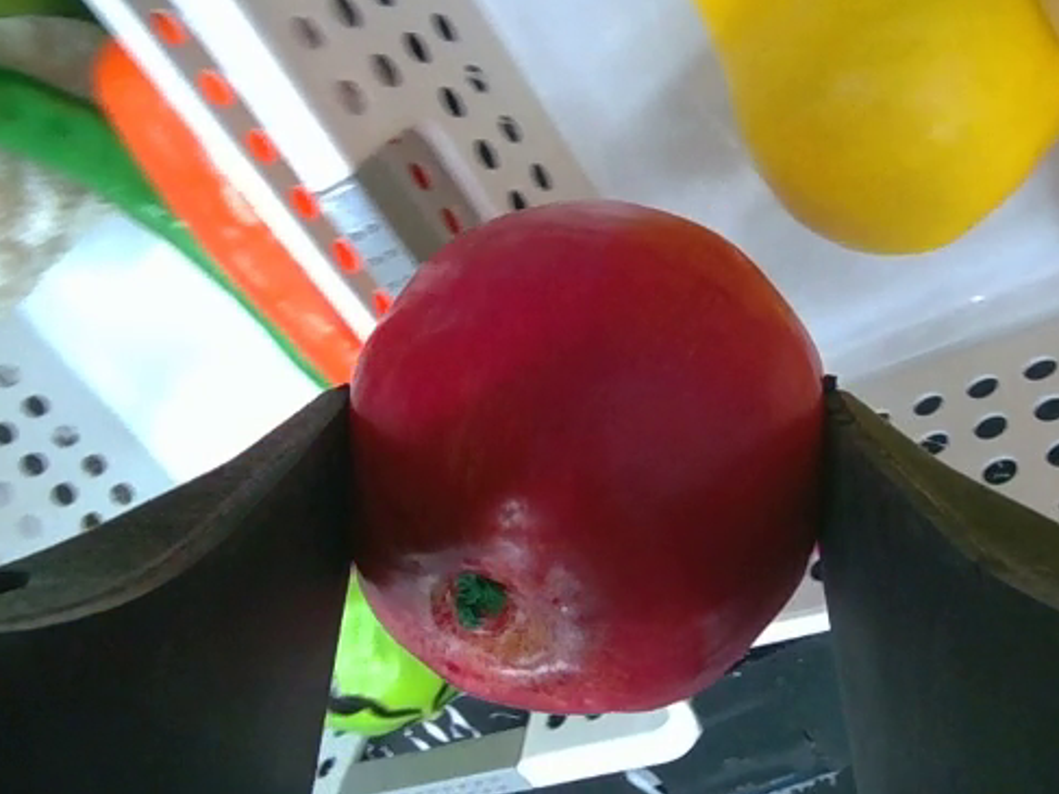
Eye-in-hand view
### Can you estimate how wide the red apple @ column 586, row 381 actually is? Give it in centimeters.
roughly 6.3 centimetres

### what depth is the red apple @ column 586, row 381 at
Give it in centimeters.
roughly 11.5 centimetres

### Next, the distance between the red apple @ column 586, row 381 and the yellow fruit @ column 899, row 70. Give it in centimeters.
roughly 8.6 centimetres

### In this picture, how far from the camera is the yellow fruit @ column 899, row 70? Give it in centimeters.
roughly 16.2 centimetres

